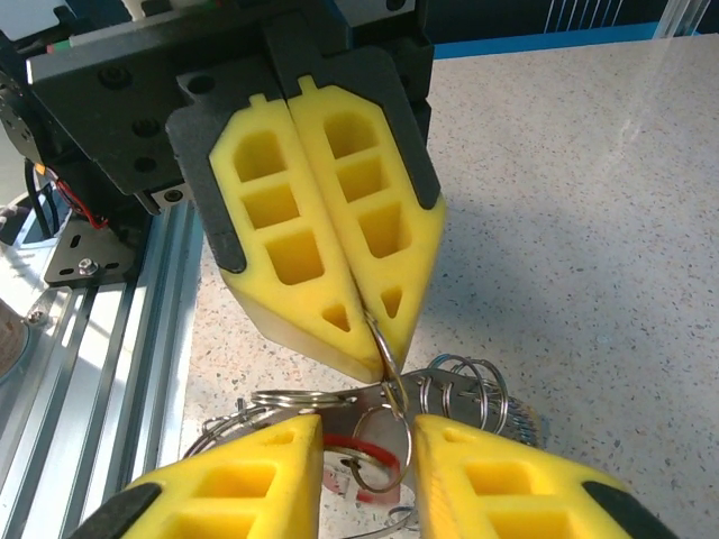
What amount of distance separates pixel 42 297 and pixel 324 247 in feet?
1.122

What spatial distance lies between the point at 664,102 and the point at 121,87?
595 millimetres

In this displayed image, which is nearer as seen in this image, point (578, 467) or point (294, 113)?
point (578, 467)

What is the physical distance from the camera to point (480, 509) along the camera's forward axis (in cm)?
5.8

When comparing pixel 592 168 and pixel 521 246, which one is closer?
pixel 521 246

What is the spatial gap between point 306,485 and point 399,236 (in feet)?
0.185

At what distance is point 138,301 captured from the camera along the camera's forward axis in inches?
13.12

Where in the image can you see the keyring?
(388, 359)

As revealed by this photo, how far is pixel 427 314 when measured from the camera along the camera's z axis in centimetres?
31.7

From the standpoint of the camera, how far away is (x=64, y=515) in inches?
9.26

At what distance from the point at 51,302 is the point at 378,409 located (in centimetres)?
32.2

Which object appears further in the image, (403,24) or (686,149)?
(686,149)

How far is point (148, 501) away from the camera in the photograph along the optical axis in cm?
6.0

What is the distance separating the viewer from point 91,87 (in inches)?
3.88

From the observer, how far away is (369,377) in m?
0.095

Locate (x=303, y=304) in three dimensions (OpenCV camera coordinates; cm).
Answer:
(-1.2, 0.6, 8.9)

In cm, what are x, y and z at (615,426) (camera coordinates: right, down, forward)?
(15.1, 9.1, 25.9)

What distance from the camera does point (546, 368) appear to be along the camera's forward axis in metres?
0.285
